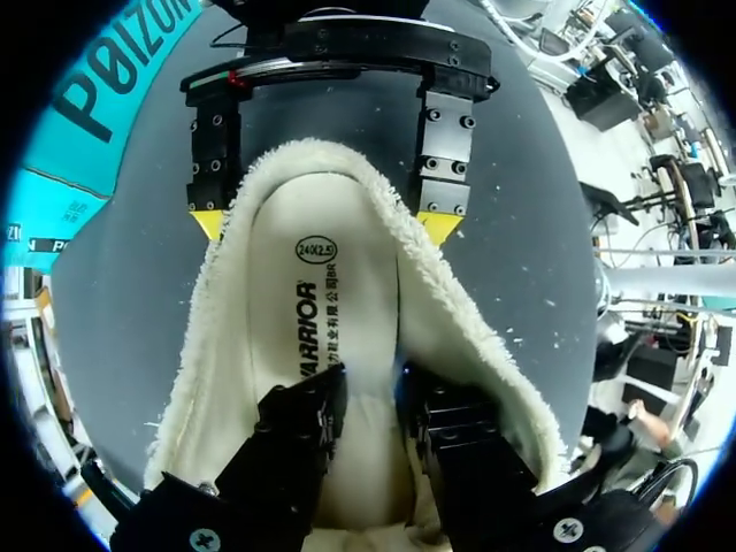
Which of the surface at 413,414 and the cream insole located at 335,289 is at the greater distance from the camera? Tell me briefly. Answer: Probably the cream insole located at 335,289.
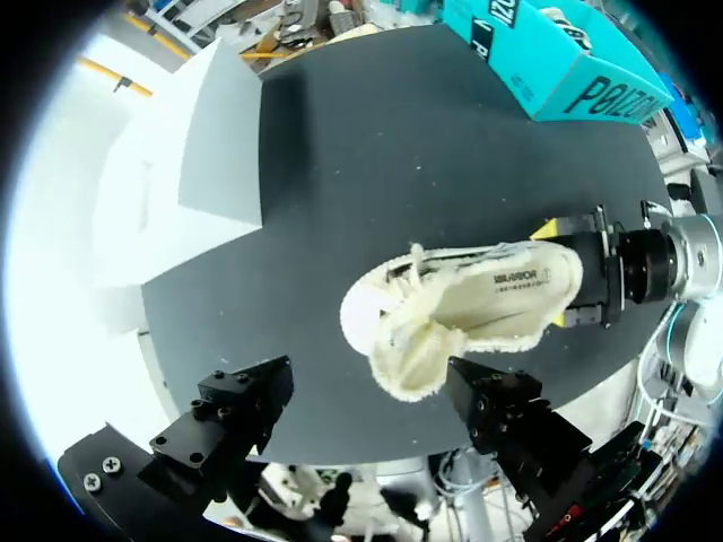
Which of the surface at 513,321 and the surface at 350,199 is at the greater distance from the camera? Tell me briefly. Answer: Probably the surface at 350,199.
